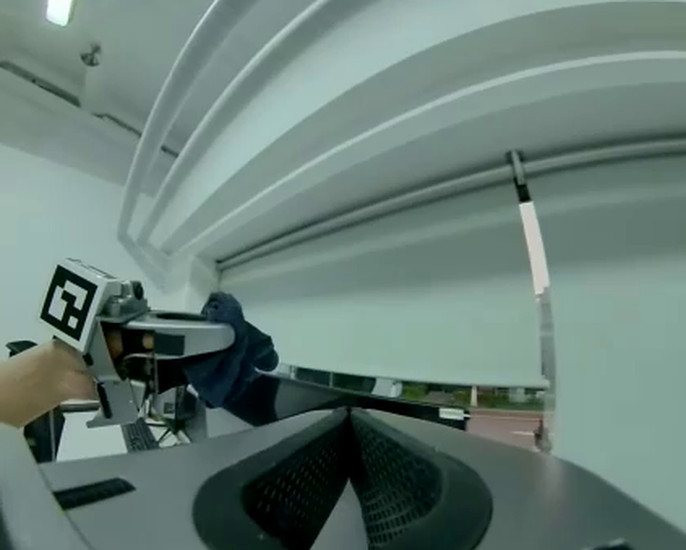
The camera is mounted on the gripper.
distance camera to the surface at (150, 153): 92.4 cm
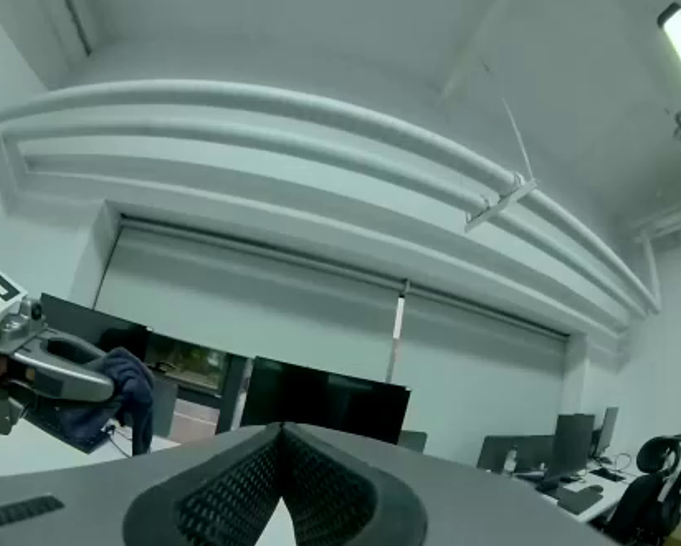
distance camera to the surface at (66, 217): 89.4 cm
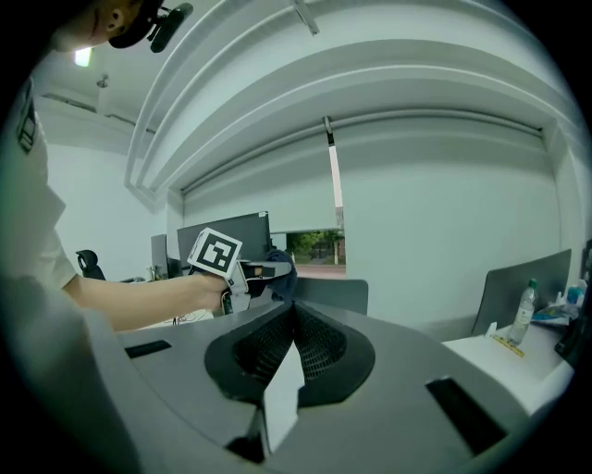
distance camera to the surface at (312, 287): 43.8 cm
